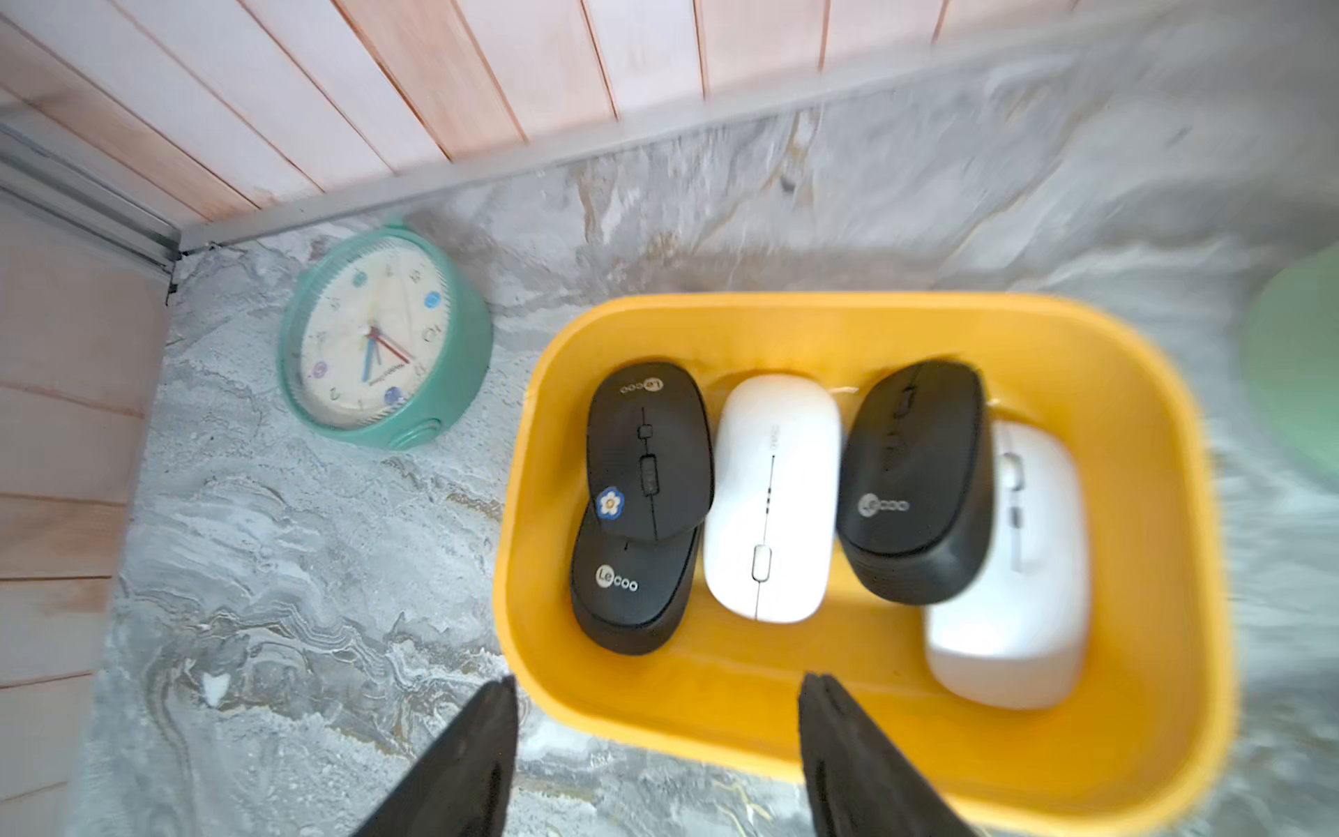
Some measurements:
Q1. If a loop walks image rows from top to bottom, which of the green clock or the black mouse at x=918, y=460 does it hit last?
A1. The black mouse

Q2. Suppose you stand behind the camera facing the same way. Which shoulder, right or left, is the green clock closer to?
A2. Left

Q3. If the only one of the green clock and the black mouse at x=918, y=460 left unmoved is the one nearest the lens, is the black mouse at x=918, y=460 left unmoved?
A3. Yes

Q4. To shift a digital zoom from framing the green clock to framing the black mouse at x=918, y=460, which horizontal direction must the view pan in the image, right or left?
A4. Right

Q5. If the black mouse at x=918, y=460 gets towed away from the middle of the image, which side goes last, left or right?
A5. Left

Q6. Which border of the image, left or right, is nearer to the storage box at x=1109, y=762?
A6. Right

